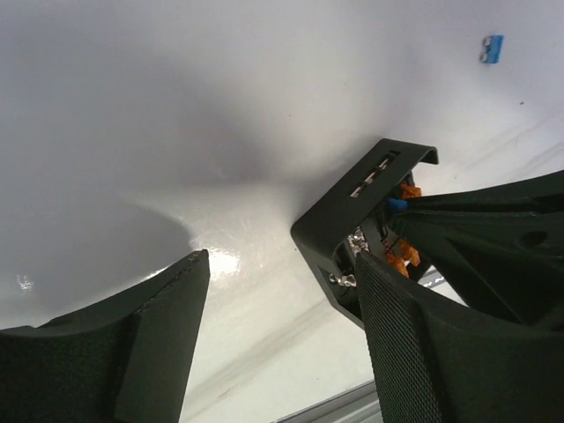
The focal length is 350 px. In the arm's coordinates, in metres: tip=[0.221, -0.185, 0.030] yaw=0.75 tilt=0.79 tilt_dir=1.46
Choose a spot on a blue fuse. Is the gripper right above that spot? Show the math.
Blue fuse: at (492, 43)
Going straight down, the gripper lands at: (240, 235)
Error right in the image ≈ 0.210 m
Error up in the image ≈ 0.091 m
Image right, in the arm's axes = (cos(yaw), sin(yaw)) = (cos(0.75), sin(0.75)) = (0.732, 0.682)
Image up, in the arm's axes = (-sin(yaw), cos(yaw)) = (-0.682, 0.732)
Move = error right · image right + error up · image up = 0.210 · (0.732, 0.682) + 0.091 · (-0.682, 0.732) = (0.092, 0.210) m
Target = tip + move = (0.221, -0.185) + (0.092, 0.210) = (0.313, 0.025) m
Length of the move = √(0.092² + 0.210²) = 0.229 m
Lined up (within 0.02 m)? 0.229 ≥ 0.02, so no
